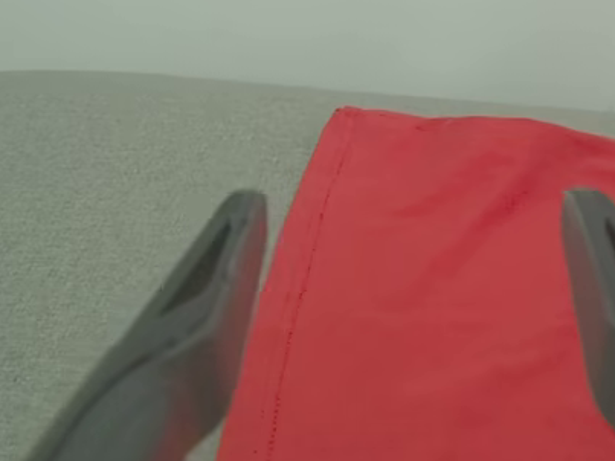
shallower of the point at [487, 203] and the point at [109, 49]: point at [487, 203]
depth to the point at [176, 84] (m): 0.480
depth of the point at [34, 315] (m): 0.308
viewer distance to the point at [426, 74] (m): 0.626
